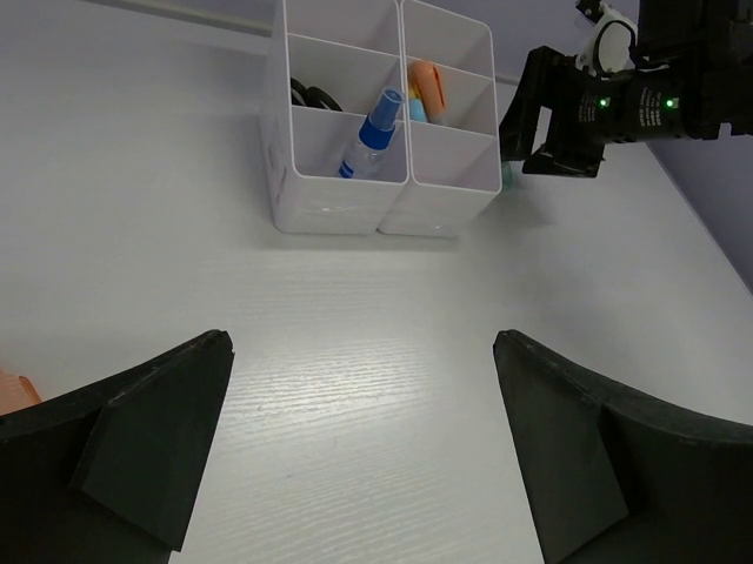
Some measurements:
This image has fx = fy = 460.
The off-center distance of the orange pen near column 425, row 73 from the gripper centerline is 0.043 meters to the right.
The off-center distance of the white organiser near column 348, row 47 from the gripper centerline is 0.017 meters to the left.
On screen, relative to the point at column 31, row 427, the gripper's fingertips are higher.
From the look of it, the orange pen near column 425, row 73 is 0.364 meters from the camera.
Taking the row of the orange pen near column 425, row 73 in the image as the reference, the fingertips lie below it.
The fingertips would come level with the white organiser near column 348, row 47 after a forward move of 0.281 meters.
